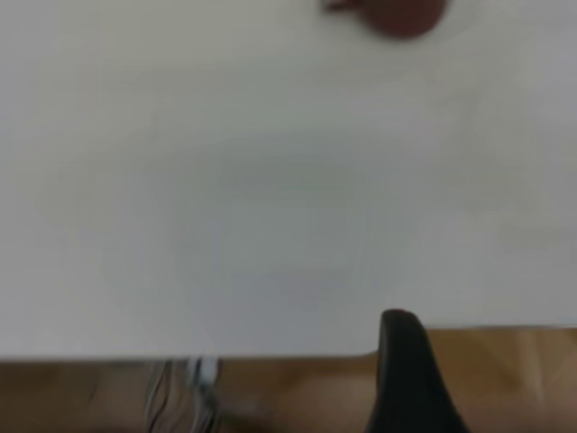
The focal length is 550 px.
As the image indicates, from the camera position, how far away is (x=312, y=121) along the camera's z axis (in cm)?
54.2

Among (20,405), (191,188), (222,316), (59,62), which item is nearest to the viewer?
(222,316)

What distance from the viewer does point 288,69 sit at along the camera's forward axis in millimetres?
562

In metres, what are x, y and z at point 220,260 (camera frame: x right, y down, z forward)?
(-0.068, 0.034, 0.504)

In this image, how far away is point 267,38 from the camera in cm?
57.5

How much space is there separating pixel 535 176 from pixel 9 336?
49.5 centimetres

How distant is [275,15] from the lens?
0.583 metres

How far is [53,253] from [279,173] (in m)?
0.222

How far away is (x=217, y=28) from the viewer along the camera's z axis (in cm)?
58.1

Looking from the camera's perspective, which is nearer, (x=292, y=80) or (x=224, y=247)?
(x=224, y=247)

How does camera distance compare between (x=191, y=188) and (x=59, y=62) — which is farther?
(x=59, y=62)

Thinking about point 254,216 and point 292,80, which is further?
point 292,80

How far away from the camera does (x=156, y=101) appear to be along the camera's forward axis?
55.7cm

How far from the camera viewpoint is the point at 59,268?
0.509 m

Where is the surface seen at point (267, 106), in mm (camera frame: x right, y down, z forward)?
(-27, -116, 549)

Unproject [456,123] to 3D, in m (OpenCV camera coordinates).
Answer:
(0.155, -0.096, 0.534)

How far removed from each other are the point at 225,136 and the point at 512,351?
1026 millimetres

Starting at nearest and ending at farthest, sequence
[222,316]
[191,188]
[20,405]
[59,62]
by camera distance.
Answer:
[222,316] < [191,188] < [59,62] < [20,405]

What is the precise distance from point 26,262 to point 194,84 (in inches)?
9.21

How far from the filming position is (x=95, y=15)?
593mm

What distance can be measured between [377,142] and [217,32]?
20.6cm

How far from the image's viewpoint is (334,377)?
1163 mm

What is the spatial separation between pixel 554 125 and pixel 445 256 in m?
0.168
